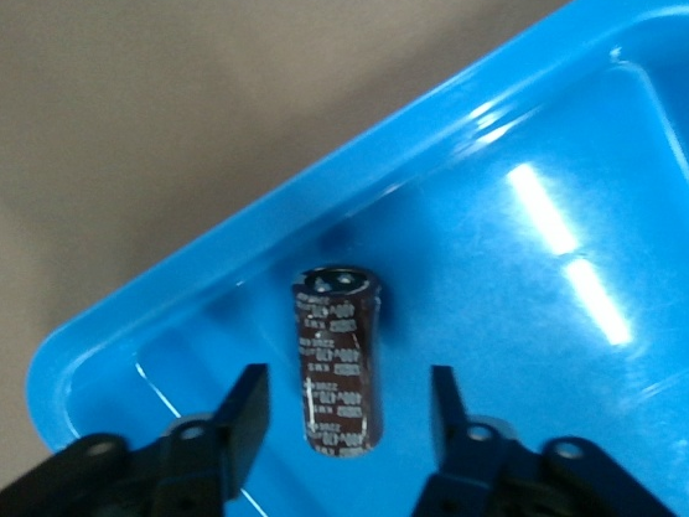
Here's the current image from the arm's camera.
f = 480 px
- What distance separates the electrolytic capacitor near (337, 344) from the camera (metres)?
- 0.151 m
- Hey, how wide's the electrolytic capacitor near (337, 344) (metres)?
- 0.025 m
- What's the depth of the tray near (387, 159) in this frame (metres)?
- 0.131 m
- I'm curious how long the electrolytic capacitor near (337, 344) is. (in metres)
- 0.068 m
